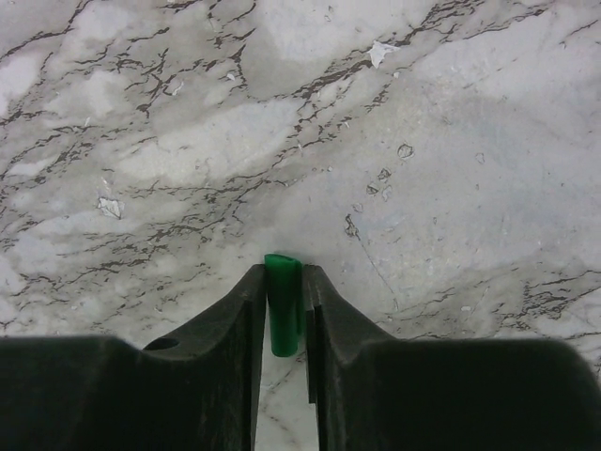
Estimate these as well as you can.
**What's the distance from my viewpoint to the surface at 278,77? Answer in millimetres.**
139

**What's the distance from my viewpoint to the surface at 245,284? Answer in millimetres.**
117

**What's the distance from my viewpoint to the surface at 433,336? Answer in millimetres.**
154

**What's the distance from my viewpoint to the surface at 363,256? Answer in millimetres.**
149

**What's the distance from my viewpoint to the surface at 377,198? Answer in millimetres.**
145

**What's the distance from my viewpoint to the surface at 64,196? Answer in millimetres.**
152

